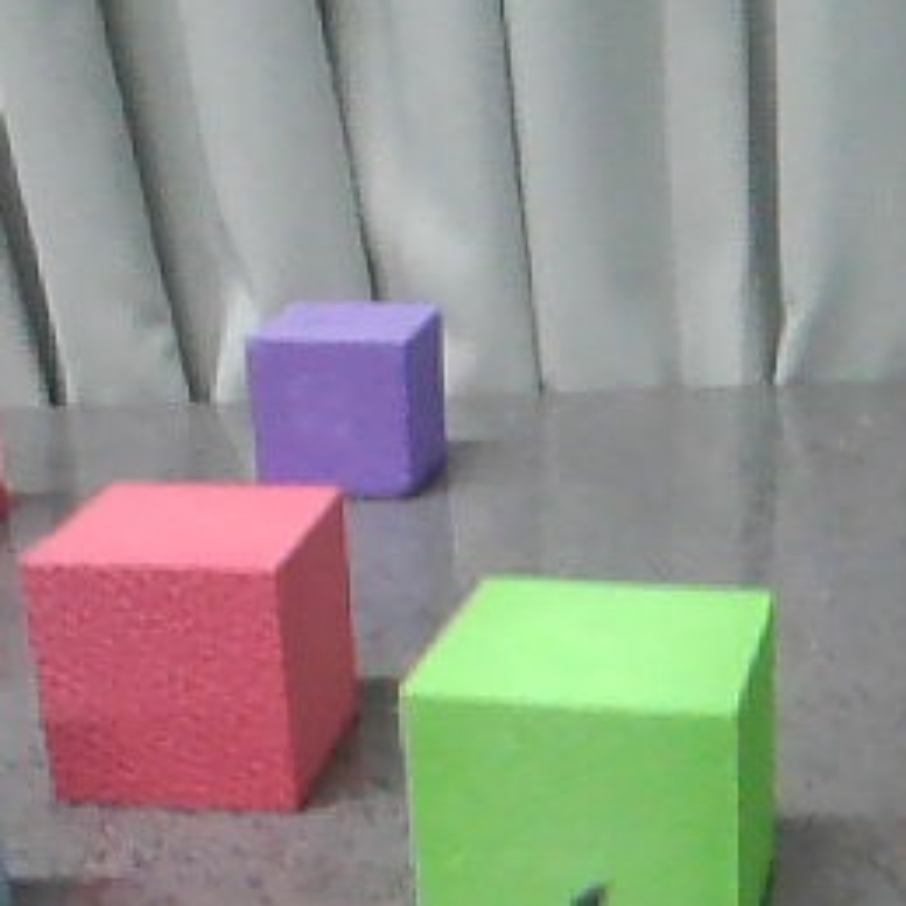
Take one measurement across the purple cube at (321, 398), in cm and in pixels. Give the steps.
Physical size ≈ 7.0 cm
Edge pixels: (253, 398), (442, 398)
Size in the image = 442 - 253 = 189 px
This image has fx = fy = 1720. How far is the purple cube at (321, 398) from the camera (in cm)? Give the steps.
Depth = focal length · physical size / size in the image = 1720 · 7.0 / 189 = 63.7 cm
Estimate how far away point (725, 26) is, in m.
0.70
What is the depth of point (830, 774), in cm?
40.4
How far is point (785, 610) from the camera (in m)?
0.51
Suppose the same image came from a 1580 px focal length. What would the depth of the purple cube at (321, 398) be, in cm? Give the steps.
Depth = focal length · physical size / size in the image = 1580 · 7.0 / 189 = 58.5 cm
